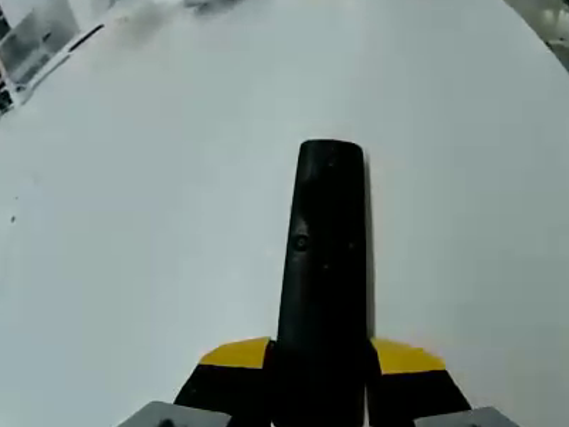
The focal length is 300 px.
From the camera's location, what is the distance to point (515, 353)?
0.10 m

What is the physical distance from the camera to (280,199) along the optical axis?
172mm

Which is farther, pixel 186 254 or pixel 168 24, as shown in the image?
pixel 168 24

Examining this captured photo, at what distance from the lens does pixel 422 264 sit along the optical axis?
134 mm

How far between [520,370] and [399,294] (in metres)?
0.07

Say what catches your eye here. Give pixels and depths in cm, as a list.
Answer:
- white table [168,153]: 21.7 cm
- long black remote control [319,278]: 12.0 cm

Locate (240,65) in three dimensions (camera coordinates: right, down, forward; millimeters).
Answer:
(-45, -139, 260)

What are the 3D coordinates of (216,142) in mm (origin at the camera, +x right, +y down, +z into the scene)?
(-50, -50, 210)

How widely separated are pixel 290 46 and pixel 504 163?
220 millimetres

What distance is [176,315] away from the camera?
150 millimetres

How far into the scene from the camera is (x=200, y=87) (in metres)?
0.26

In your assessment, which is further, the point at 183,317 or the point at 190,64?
the point at 190,64

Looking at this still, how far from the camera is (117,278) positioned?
0.17 meters

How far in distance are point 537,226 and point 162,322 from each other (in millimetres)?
215

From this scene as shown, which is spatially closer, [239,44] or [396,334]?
[396,334]

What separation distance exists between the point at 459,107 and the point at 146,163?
23.9cm

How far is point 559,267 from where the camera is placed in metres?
0.11

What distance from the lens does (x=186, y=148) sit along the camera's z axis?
214 millimetres
